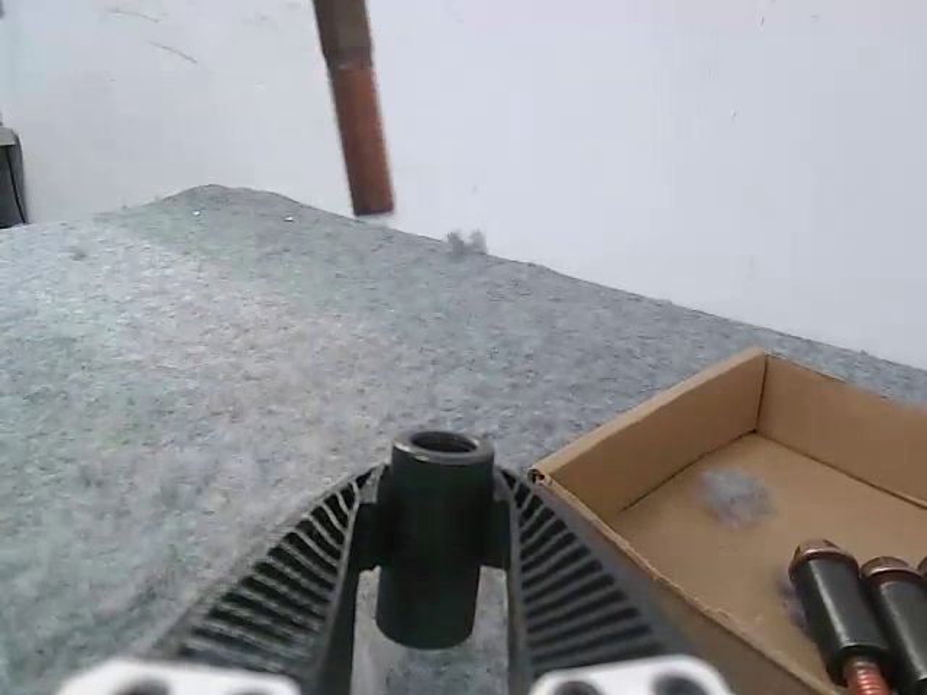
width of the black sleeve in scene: 0.02 meters
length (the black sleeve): 0.04 meters
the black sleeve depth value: 0.12 meters
